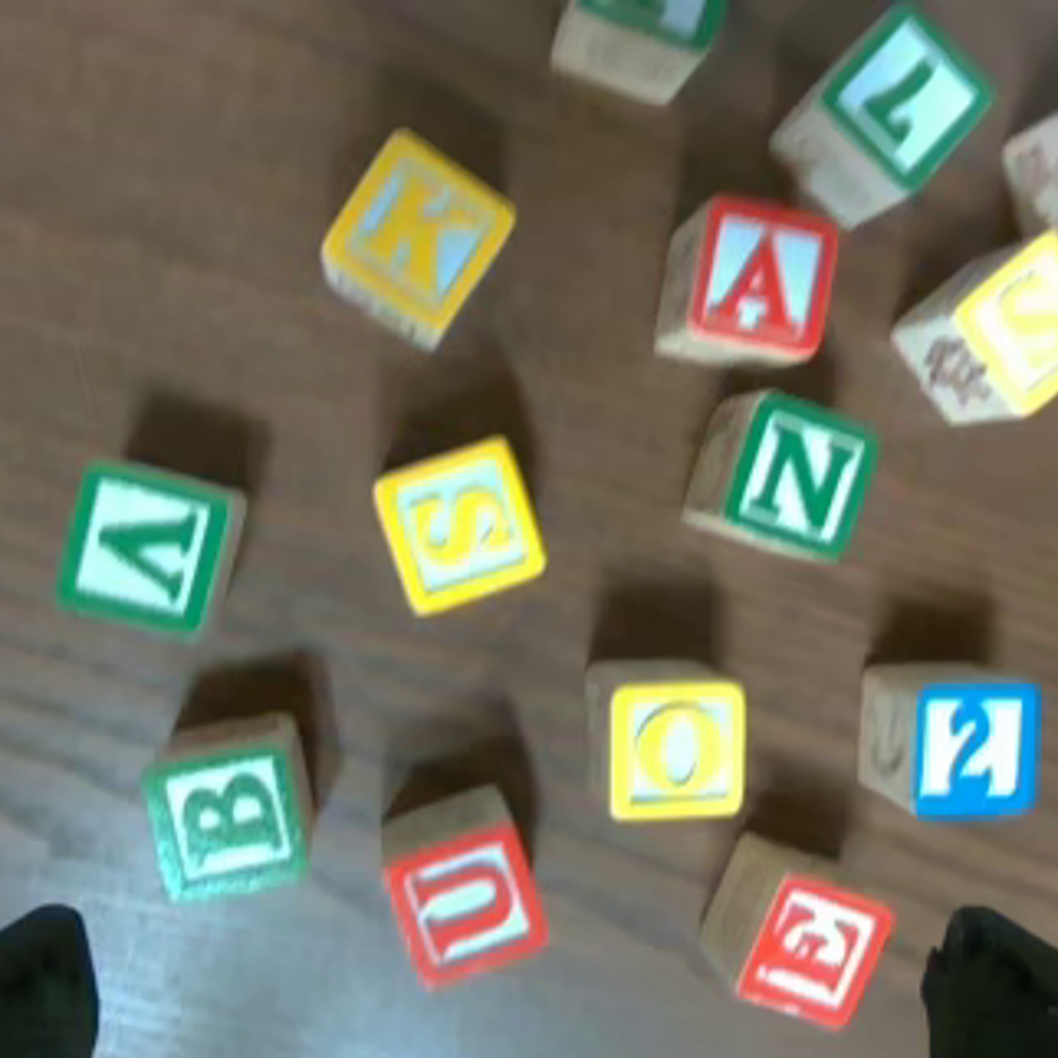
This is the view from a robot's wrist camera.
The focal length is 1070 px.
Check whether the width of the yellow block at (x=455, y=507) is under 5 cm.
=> Yes.
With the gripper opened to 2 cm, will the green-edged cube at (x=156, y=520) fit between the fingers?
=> No.
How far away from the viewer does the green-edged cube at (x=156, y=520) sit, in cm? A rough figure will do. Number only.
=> 22
